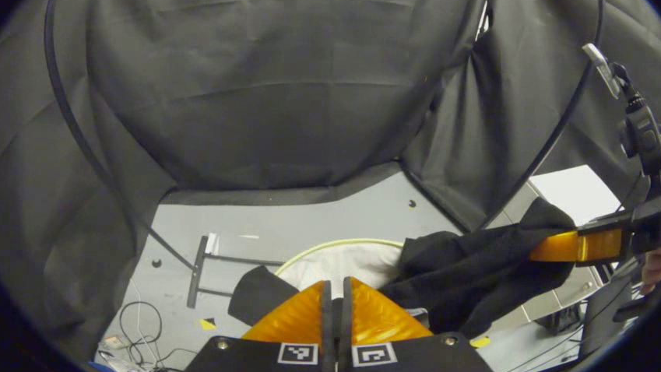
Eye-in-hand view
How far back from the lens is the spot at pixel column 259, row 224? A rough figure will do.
Depth: 110 centimeters.
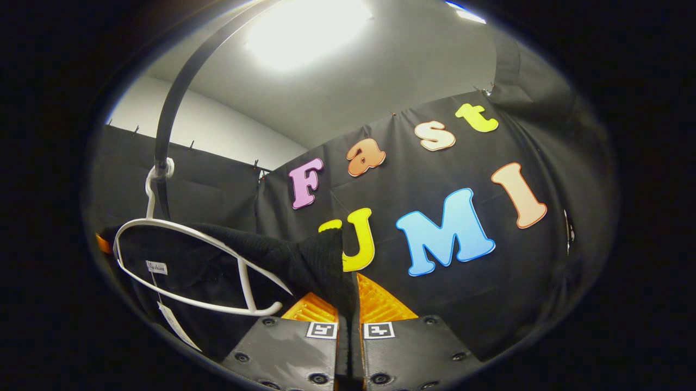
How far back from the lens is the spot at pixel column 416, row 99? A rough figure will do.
Depth: 177 centimeters.
